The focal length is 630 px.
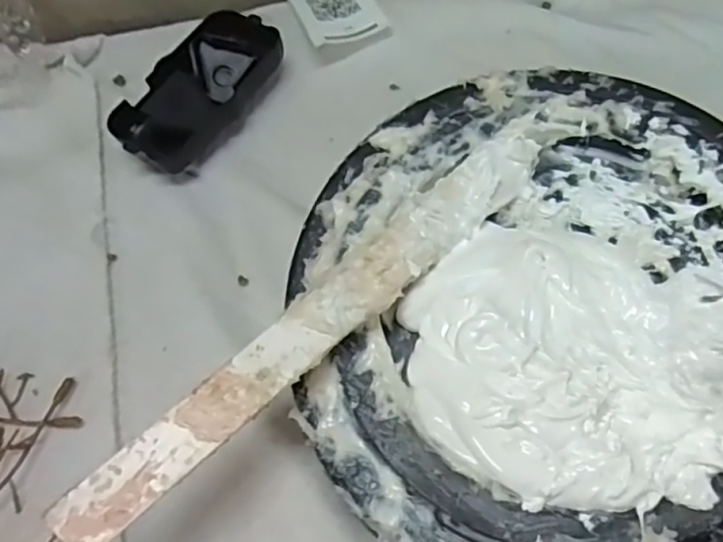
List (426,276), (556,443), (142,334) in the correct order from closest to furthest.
(556,443)
(426,276)
(142,334)

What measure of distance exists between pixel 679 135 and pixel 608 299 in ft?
0.36

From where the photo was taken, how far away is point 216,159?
15.67 inches

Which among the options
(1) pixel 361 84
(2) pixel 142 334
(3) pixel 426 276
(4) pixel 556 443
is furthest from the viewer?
(1) pixel 361 84

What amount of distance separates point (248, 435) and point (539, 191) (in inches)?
7.77

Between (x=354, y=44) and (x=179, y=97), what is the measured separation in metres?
0.11

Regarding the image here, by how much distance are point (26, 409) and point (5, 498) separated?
0.139 ft

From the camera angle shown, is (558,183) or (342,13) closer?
(558,183)

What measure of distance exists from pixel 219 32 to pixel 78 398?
0.745 feet

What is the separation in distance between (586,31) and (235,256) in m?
0.27

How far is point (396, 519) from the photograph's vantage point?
0.27 meters

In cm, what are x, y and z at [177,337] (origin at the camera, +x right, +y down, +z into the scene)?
(-9.4, 3.6, 35.6)

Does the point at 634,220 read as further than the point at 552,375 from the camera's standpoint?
Yes

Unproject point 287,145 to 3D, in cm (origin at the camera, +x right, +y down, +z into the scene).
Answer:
(-4.2, -7.6, 39.7)

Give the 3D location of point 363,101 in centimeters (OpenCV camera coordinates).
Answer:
(0.4, -10.5, 40.1)

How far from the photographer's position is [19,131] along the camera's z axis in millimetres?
417

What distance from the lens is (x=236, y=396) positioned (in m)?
0.27

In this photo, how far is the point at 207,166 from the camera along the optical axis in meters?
0.40

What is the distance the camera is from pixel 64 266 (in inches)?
14.73

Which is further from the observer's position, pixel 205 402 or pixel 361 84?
pixel 361 84

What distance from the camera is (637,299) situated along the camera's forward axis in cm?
28.6

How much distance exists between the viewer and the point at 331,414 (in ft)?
0.95

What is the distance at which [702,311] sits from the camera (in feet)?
0.93
